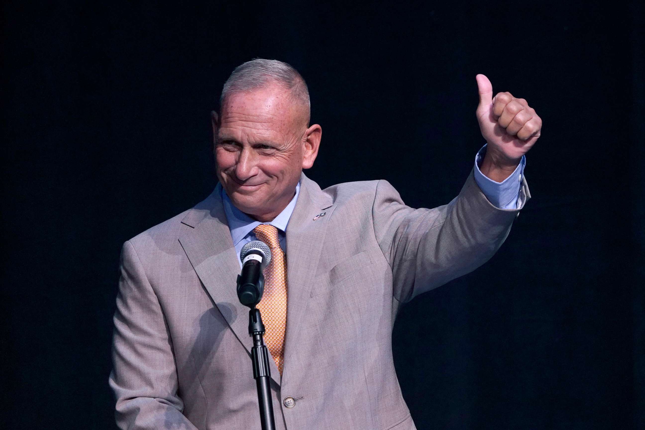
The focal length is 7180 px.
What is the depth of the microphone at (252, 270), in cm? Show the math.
Edges: (259, 240), (244, 305)
True span across the view ≈ 11.2 cm
Apparent span = √((259 - 244)² + (305 - 240)²) = 67 px
Depth = focal length × true span / apparent span = 7180 × 11.2 / 67 = 1200.2 cm
